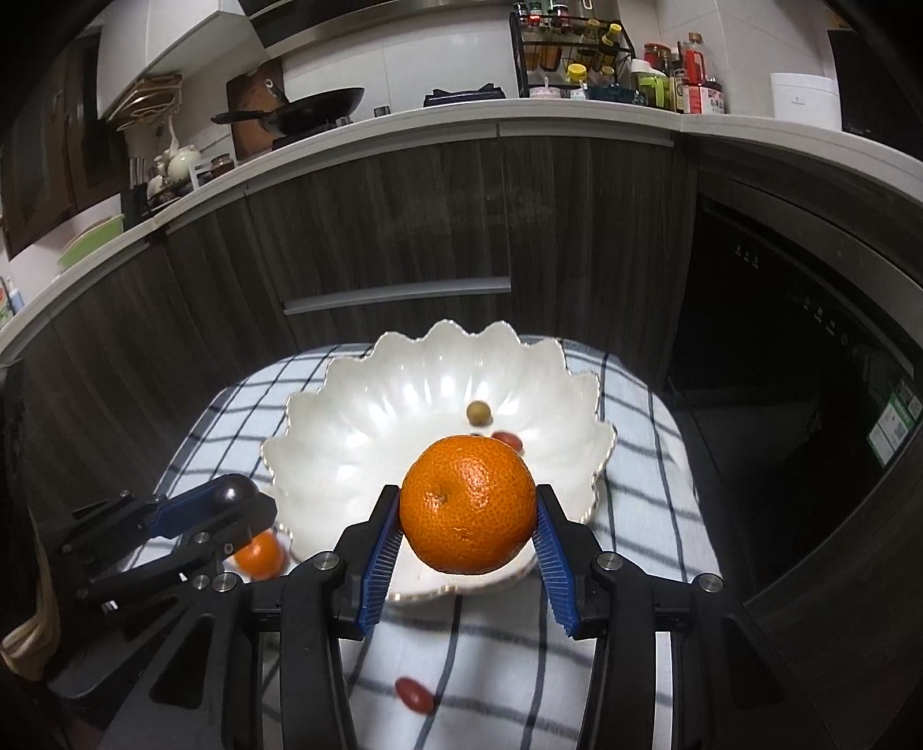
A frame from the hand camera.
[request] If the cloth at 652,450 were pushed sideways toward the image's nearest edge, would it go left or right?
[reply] right
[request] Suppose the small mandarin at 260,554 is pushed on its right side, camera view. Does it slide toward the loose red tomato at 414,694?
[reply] no
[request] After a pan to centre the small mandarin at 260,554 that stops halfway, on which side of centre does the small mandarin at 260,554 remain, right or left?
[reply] left
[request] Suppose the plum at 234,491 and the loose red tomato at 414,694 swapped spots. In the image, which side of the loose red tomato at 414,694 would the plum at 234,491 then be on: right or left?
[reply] right
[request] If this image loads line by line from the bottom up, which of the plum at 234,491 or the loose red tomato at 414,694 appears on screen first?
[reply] the loose red tomato
